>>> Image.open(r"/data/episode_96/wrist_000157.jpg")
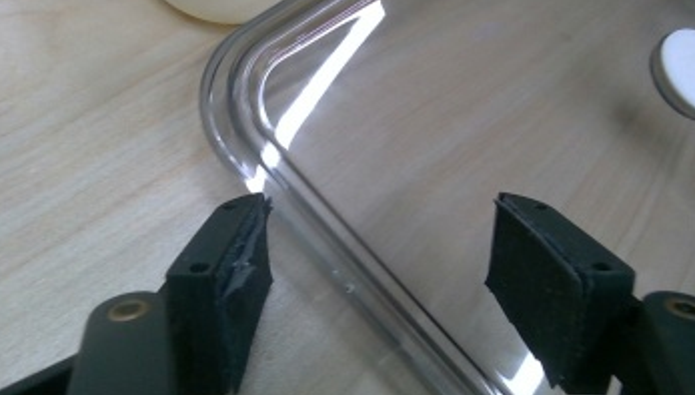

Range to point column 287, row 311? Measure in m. About 0.107 metres.
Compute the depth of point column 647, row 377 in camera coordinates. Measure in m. Depth: 0.061 metres.
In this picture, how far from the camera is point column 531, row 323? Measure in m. It's roughly 0.083 metres from the lens.
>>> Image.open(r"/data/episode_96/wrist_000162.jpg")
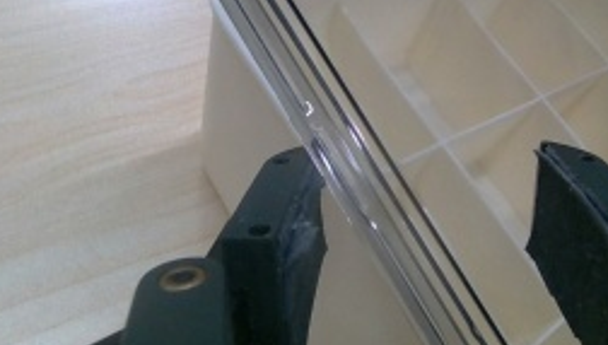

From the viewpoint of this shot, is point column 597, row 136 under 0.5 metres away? Yes
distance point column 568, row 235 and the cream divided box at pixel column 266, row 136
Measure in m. Approximately 0.077 metres.
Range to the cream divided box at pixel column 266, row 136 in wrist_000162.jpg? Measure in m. It's 0.134 metres away.
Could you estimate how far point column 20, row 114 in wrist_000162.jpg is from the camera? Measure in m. About 0.187 metres from the camera.
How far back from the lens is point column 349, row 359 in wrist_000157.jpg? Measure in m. Looks like 0.106 metres.
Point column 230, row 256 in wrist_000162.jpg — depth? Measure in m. Close to 0.075 metres.
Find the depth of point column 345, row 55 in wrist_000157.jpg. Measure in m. Close to 0.153 metres.
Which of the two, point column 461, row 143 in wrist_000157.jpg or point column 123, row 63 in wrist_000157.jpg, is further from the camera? I think point column 461, row 143 in wrist_000157.jpg.
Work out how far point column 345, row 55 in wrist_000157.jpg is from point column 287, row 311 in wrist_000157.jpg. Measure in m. Best guess: 0.092 metres.
